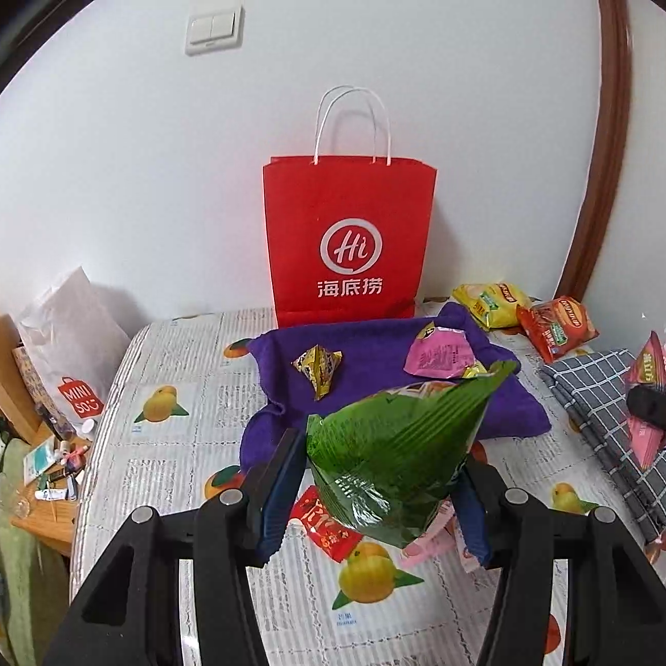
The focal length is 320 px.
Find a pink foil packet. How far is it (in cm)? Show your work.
Pixel: (438, 354)
Endpoints: (410, 346), (481, 364)
Size in pixels = sqrt((481 - 410)^2 + (364 - 346)^2) = 73 px
Actual size: about 10.4 cm
Distance from the camera = focal length * actual size / size in pixels = 320 * 10.4 / 73 = 45.6 cm
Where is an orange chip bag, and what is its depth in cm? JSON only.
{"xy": [558, 326], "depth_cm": 50.2}
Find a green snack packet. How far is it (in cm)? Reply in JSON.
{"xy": [399, 460], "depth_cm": 7.9}
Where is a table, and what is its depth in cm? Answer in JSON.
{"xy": [173, 460], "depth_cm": 30.4}
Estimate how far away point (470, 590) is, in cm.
22.6
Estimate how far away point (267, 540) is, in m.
0.06
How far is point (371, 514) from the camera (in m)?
0.09
